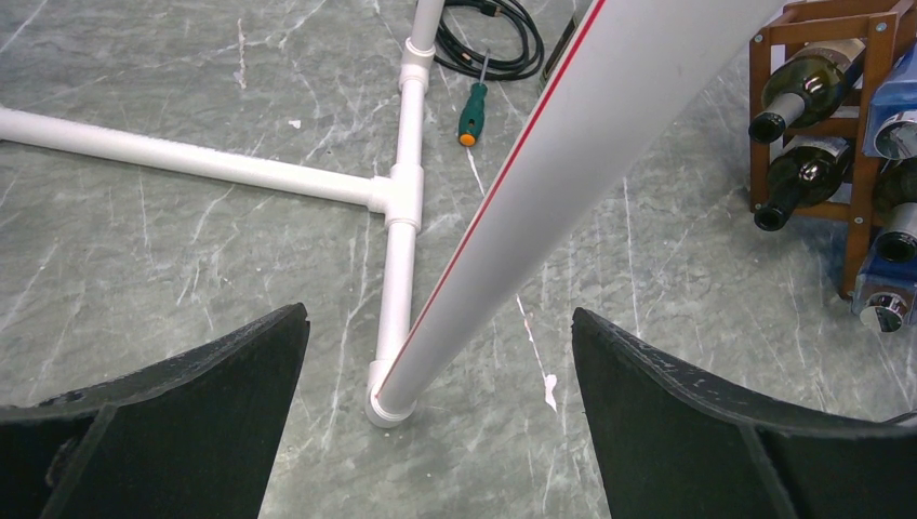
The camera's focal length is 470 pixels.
From the look of it, the wine rack is 0.441 m from the camera.
Of the blue bottle at pixel <889, 143> and the dark green wine bottle at pixel <807, 172>, the camera is farther from the dark green wine bottle.
For the dark green wine bottle at pixel <807, 172>, the width is 0.069 m.
